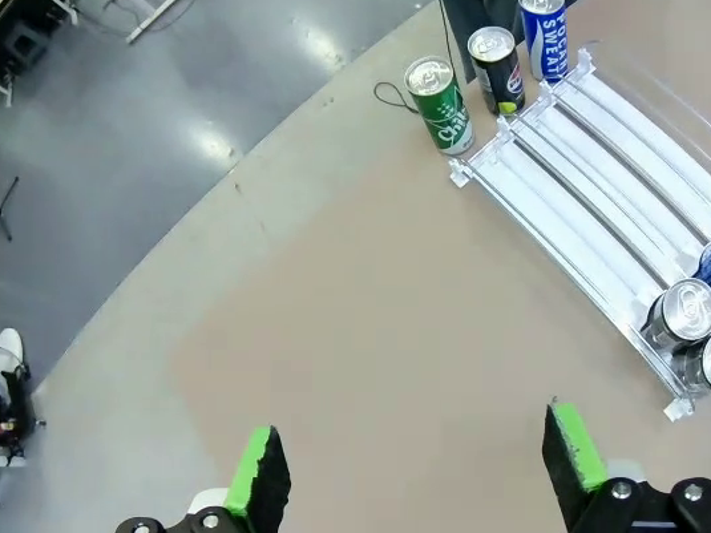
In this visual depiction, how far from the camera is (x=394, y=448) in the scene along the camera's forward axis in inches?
20.00

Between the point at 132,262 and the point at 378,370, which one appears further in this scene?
the point at 132,262

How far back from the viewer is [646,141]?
0.482 meters

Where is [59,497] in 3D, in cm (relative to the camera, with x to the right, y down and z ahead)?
(-148.1, 111.1, 185.9)

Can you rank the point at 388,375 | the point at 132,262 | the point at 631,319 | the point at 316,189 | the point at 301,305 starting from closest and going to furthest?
the point at 631,319, the point at 388,375, the point at 301,305, the point at 316,189, the point at 132,262

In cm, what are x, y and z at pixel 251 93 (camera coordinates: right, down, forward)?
(-46.1, -76.5, 200.8)

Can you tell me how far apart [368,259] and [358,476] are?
10.13 inches

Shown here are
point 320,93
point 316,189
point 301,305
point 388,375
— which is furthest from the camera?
point 320,93

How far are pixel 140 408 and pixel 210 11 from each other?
6.858ft

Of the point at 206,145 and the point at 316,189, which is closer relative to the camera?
the point at 316,189

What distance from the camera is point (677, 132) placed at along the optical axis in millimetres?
474

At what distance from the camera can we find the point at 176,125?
7.060ft

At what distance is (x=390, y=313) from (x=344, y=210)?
14.9 cm

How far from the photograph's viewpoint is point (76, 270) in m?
2.172

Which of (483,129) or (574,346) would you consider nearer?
(574,346)

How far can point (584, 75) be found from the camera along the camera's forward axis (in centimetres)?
53.3

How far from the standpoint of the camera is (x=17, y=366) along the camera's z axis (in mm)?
2119

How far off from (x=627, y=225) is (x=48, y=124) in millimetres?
3496

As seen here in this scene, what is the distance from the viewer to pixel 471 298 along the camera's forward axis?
0.521m

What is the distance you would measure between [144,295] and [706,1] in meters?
2.086

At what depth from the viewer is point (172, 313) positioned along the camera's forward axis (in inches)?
72.53

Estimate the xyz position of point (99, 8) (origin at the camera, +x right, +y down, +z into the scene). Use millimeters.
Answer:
(-2036, -2056, 3044)

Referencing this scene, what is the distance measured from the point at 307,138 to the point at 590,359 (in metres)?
1.547
